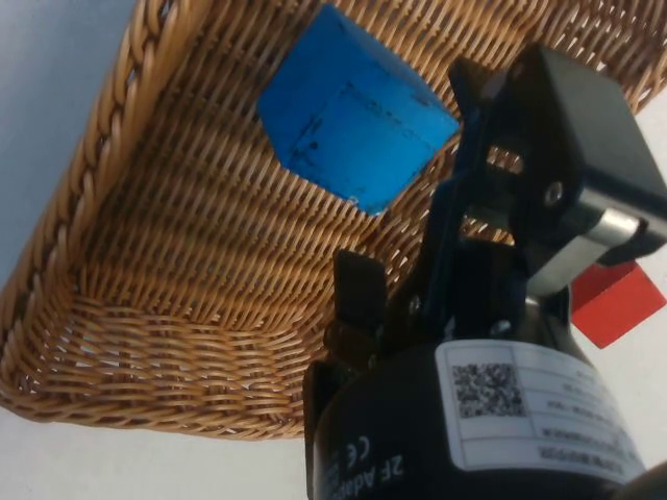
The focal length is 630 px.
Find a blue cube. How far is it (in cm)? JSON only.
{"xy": [354, 126], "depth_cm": 22.8}
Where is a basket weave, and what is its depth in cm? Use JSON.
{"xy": [157, 272], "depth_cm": 31.0}
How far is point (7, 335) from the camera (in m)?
0.249
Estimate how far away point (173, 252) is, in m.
0.304
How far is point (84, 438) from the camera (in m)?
0.395
